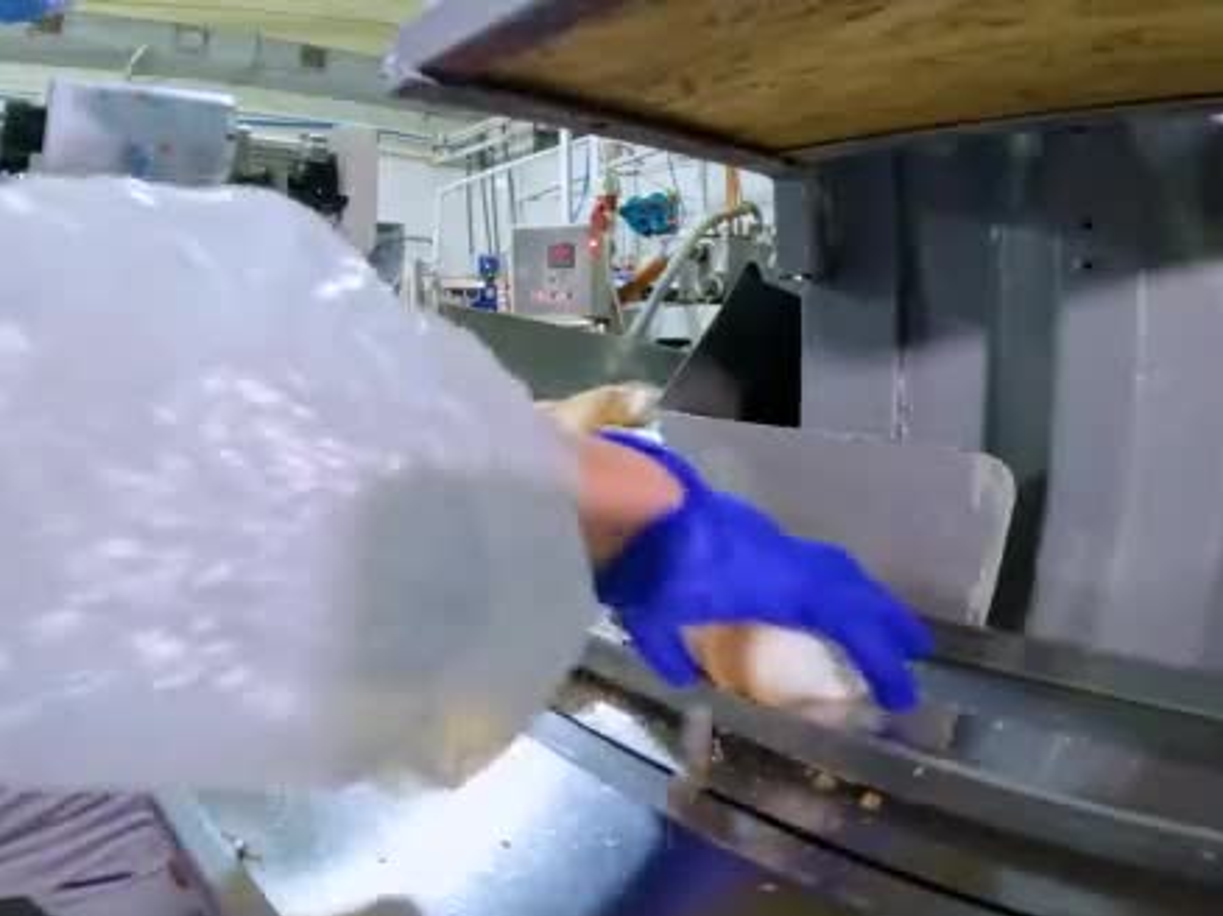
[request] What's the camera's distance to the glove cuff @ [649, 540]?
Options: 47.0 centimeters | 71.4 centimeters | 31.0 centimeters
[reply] 71.4 centimeters
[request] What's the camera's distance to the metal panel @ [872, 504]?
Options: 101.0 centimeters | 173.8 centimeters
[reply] 101.0 centimeters
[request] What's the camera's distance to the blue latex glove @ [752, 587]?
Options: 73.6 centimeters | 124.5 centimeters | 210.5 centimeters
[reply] 73.6 centimeters
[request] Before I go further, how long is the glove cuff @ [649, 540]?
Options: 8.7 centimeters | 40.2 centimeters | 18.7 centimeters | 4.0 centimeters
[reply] 8.7 centimeters
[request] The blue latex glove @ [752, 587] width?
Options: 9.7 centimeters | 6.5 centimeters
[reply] 9.7 centimeters
